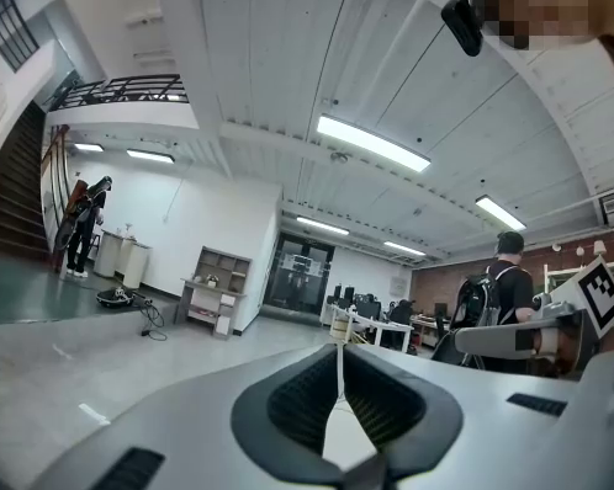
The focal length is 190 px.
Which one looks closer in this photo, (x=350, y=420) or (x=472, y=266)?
(x=350, y=420)

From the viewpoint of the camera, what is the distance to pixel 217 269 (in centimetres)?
307.8

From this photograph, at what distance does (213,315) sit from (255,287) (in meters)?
1.051

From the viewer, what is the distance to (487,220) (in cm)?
258.5

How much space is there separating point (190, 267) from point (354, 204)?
3313 mm

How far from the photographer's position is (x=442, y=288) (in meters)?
4.158

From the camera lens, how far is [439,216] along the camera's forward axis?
120.43 inches

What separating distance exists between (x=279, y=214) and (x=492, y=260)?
5.320m

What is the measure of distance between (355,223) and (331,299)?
6.450ft

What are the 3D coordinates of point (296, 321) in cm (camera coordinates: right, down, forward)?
(-29.4, 190.8, 443.1)

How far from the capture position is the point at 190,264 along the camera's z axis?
10.044 ft

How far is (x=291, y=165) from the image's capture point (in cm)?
306.3

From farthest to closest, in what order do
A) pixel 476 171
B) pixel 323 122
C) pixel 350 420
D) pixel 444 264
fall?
1. pixel 444 264
2. pixel 476 171
3. pixel 323 122
4. pixel 350 420

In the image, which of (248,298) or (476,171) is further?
(248,298)

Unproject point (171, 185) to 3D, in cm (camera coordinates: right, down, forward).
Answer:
(-266.8, -117.5, 329.7)

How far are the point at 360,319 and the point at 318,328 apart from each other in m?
2.117

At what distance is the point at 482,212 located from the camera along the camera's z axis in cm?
245.1

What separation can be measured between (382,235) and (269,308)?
341.1 centimetres

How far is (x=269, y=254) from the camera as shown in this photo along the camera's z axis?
14.583ft

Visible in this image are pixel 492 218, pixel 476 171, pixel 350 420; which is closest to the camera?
pixel 350 420

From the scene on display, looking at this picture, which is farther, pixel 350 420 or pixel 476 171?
pixel 476 171

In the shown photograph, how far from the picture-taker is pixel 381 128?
1845 mm

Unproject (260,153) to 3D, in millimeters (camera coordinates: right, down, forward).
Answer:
(-781, -1496, 2916)
